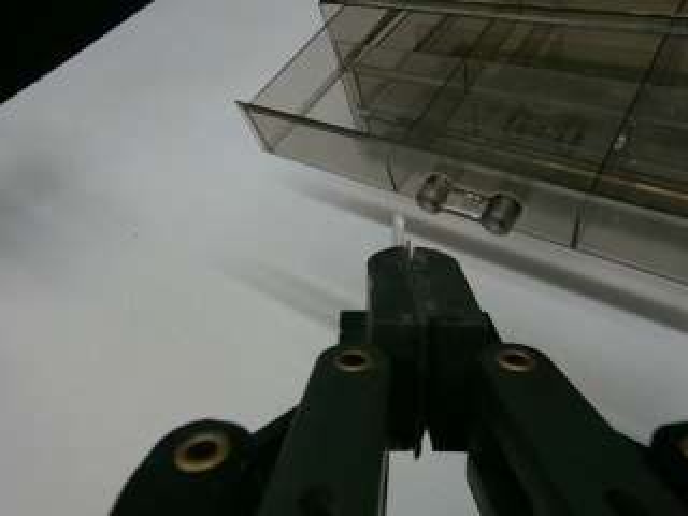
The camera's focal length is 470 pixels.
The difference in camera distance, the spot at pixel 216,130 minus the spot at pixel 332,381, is 12.3 inches.
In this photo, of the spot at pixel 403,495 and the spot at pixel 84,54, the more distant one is the spot at pixel 84,54.
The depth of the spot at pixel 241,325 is 10.1 inches.
